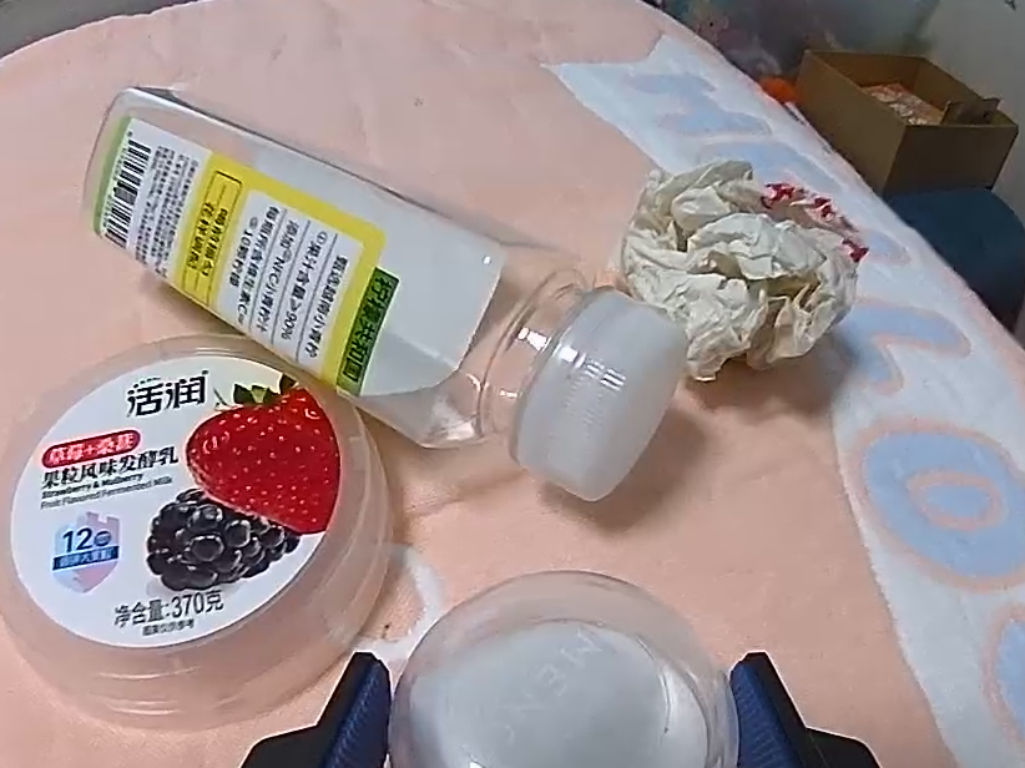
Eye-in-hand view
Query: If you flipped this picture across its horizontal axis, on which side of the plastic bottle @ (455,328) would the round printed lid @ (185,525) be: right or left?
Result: left
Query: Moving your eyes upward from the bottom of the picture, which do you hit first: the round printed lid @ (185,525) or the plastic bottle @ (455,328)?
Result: the round printed lid
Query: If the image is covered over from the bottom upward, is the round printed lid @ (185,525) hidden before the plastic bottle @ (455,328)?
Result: yes
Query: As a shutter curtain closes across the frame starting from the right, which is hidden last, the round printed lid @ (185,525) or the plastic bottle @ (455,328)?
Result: the round printed lid
